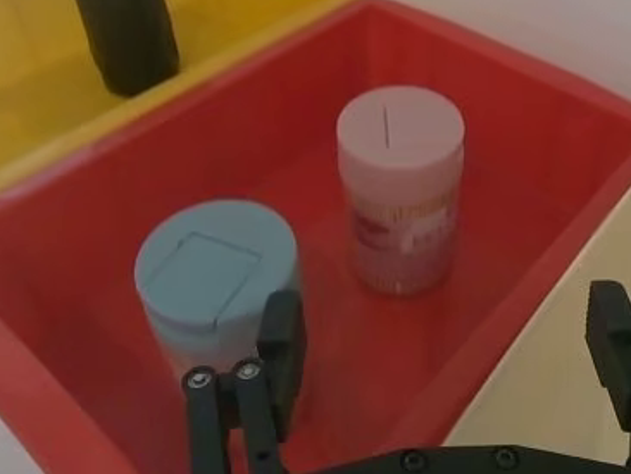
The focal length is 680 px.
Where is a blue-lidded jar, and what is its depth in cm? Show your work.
Pixel: (216, 266)
Edge pixels: (147, 312), (299, 251)
Span in pixels = √((299 − 147)² + (312 − 251)²) = 164 px
Actual span ≈ 4.8 cm
Distance from the camera = focal length × actual span ÷ span in pixels = 680 × 4.8 ÷ 164 = 19.9 cm
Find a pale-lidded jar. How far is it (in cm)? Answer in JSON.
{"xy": [400, 180], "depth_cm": 25.3}
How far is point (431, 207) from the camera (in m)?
0.27
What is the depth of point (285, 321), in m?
0.16
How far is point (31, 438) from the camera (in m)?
0.18
